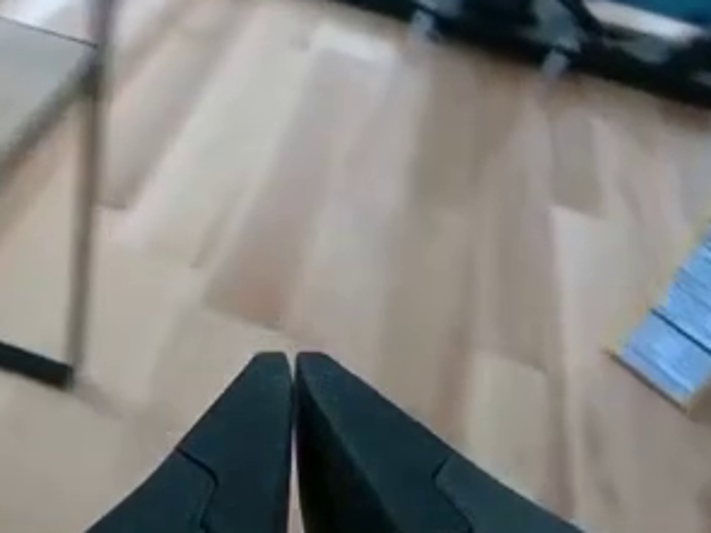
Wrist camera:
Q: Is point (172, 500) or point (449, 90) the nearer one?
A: Point (172, 500).
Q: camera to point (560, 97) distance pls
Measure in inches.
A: Approximately 24.4 inches.
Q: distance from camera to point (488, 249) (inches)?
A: Approximately 17.7 inches.
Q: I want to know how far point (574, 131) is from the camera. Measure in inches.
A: Approximately 23.0 inches.
